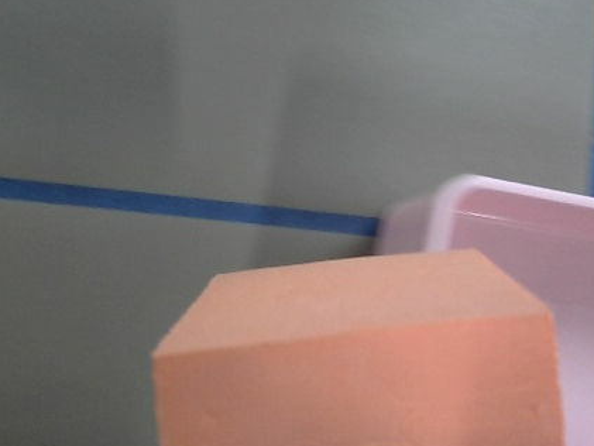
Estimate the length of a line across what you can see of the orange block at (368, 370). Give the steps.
Real span ≈ 7.0 cm
Opposite edges: (154, 370), (556, 370)
Apparent span = 556 − 154 = 402 px
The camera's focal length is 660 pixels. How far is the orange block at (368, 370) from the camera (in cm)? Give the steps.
Depth = focal length × real span ÷ apparent span = 660 × 7.0 ÷ 402 = 11.5 cm
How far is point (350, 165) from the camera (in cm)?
33.5
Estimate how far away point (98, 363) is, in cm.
30.7
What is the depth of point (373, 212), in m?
0.335
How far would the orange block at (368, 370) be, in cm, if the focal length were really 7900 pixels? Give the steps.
Depth = focal length × real span ÷ apparent span = 7900 × 7.0 ÷ 402 = 137.6 cm
